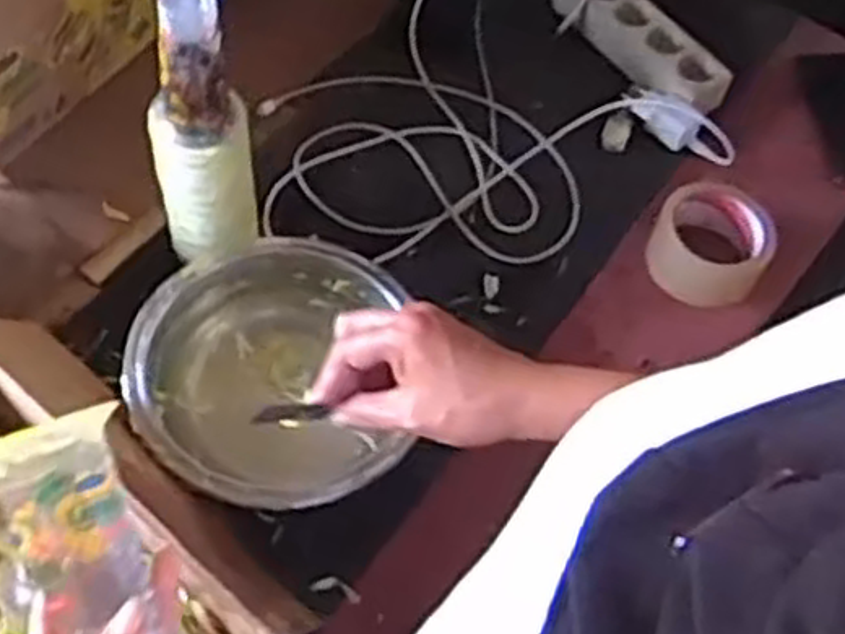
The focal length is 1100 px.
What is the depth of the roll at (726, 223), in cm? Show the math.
Endpoints: (644, 248), (776, 248)
True size ≈ 11.6 cm
Apparent size = 776 − 644 = 132 px
Distance from the camera = focal length × true size / apparent size = 1100 × 11.6 / 132 = 96.7 cm
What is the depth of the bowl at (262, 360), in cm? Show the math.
Endpoints: (141, 442), (414, 442)
True size ≈ 21.5 cm
Apparent size = 414 − 141 = 273 px
Distance from the camera = focal length × true size / apparent size = 1100 × 21.5 / 273 = 86.6 cm
